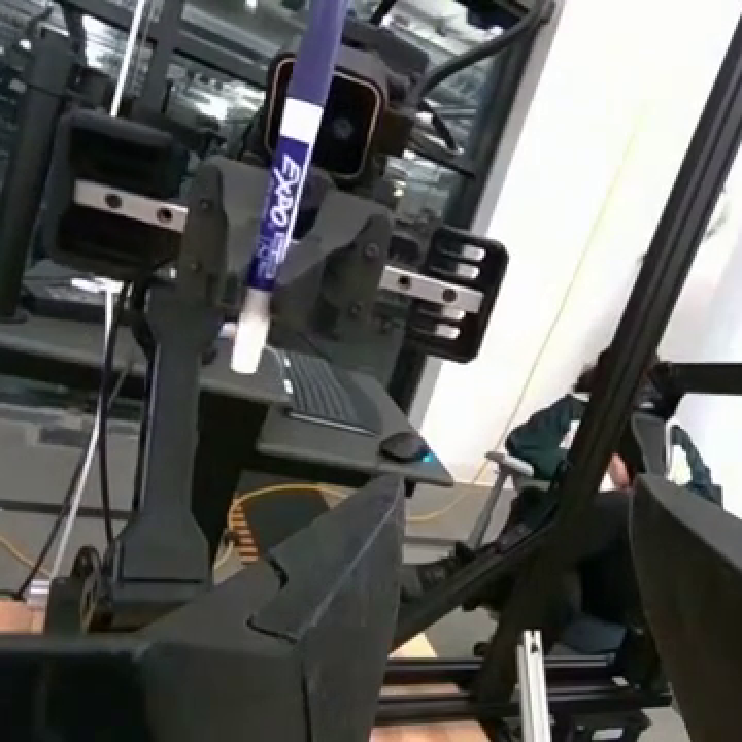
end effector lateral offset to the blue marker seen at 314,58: 5 centimeters to the left
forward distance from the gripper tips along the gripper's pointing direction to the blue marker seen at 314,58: 15 centimeters
